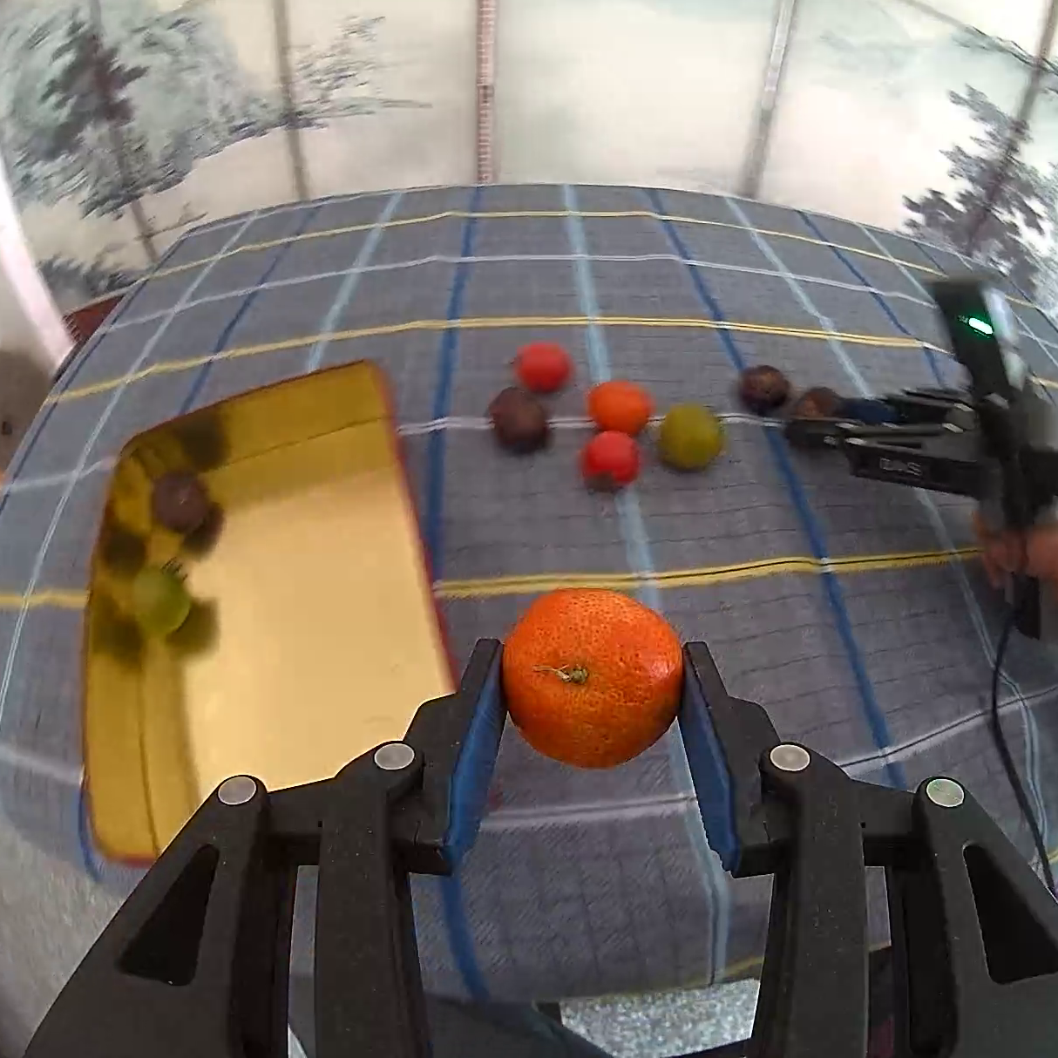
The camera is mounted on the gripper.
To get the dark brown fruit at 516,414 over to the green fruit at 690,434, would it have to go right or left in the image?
right
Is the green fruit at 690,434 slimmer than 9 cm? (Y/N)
Y
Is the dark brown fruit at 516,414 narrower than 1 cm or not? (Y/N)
N
